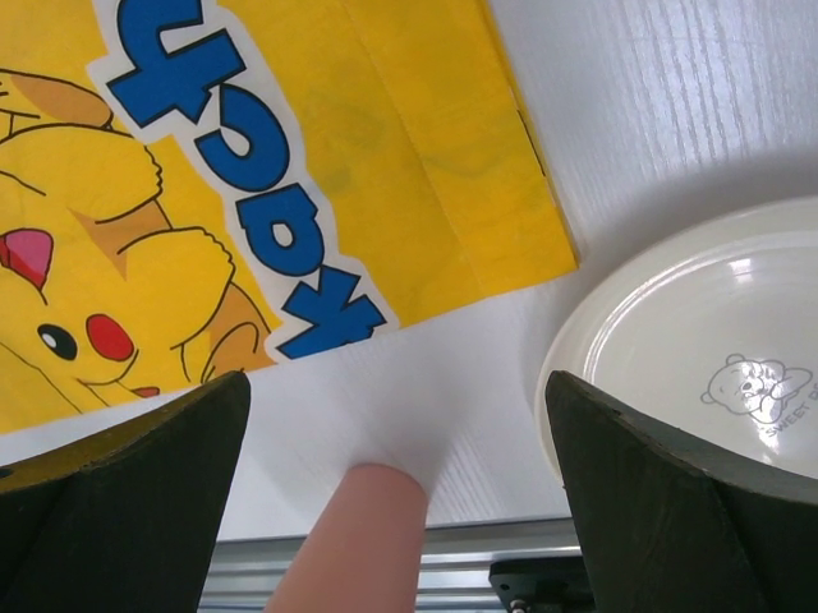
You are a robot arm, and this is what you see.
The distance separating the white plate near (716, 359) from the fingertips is 158mm.
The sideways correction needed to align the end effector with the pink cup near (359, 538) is 23mm to the left.
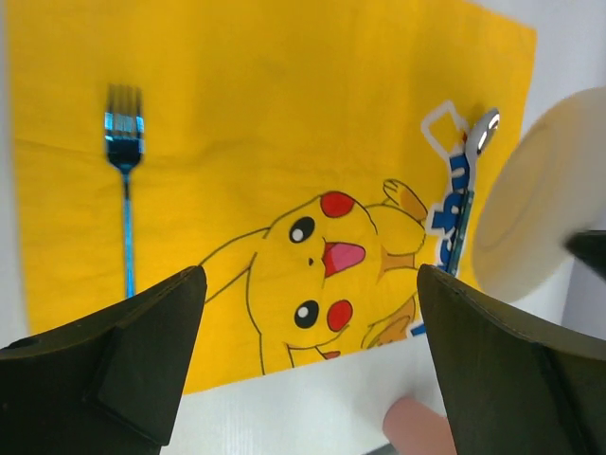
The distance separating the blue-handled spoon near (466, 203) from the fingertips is 370mm.
